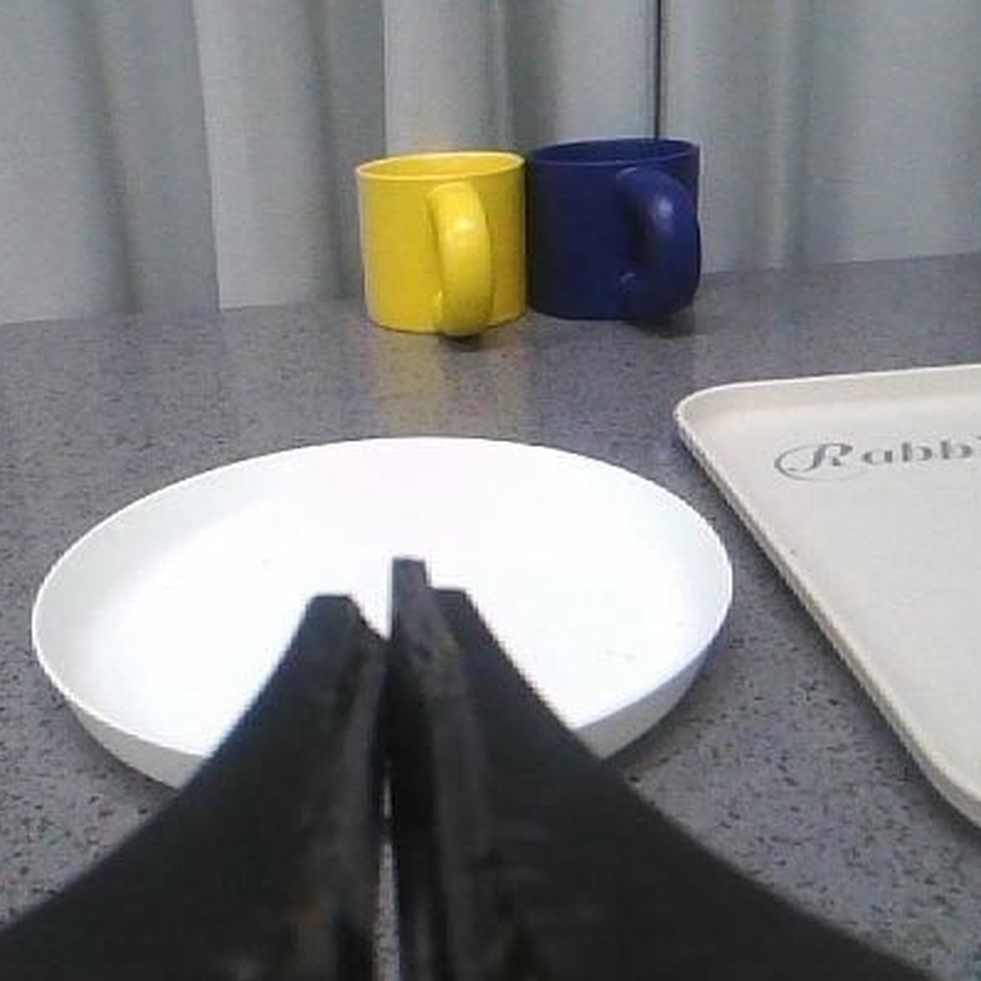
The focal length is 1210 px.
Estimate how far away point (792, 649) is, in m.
0.313
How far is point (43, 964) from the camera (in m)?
0.060
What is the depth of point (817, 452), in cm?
43.2
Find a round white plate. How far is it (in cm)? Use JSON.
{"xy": [210, 600], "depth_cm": 36.0}
